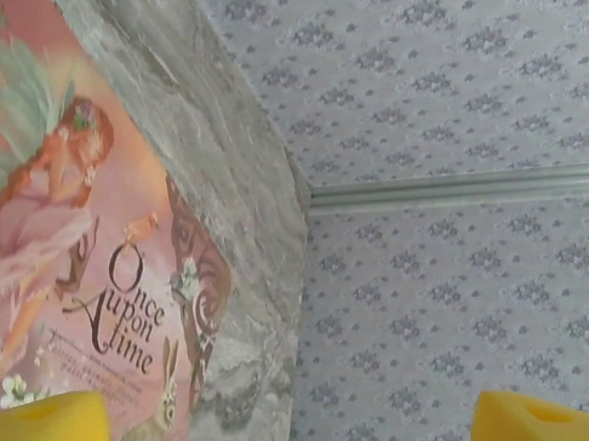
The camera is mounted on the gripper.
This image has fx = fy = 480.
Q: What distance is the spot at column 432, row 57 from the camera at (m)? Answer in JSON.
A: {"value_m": 0.603}
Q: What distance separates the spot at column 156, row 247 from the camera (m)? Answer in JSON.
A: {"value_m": 0.281}
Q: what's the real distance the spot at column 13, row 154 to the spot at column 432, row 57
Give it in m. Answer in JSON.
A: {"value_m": 0.531}
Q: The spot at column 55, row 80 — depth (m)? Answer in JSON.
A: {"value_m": 0.215}
